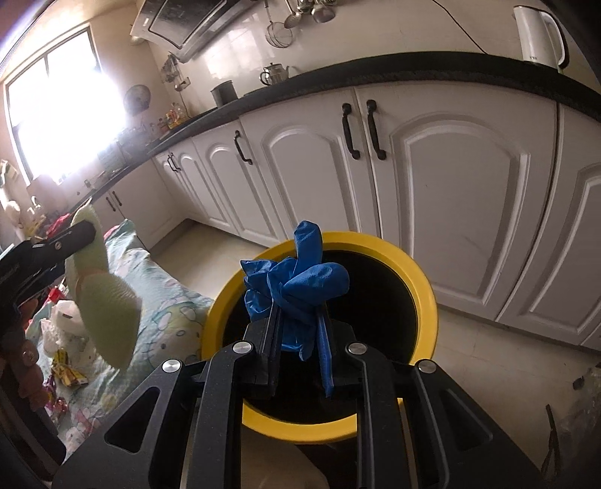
Prompt: Would you say the crumpled blue glove at (297, 278) or the yellow bin at (421, 278) is farther from the camera?
Response: The yellow bin.

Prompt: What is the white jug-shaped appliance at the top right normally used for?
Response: Boiling water

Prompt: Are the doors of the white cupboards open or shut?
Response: The white cupboard doors are shut.

Prompt: Checking: how far is the point at (151, 206) from my camera right now?
Response: Roughly 147.8 cm.

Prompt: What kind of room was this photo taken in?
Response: A kitchen

